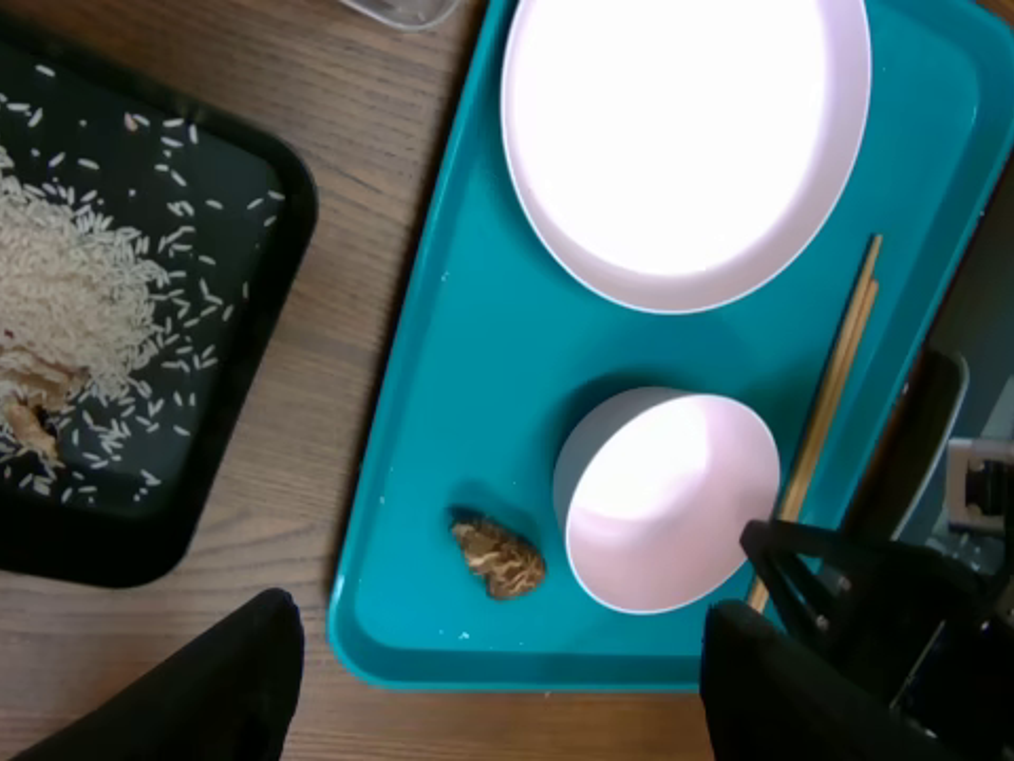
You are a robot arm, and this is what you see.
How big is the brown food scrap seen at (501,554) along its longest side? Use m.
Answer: 0.052
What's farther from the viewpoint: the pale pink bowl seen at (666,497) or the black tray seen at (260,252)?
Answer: pale pink bowl
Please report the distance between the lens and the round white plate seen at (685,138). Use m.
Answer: 0.321
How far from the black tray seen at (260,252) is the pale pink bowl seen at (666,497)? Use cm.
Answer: 24.7
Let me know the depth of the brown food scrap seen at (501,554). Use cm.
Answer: 33.8
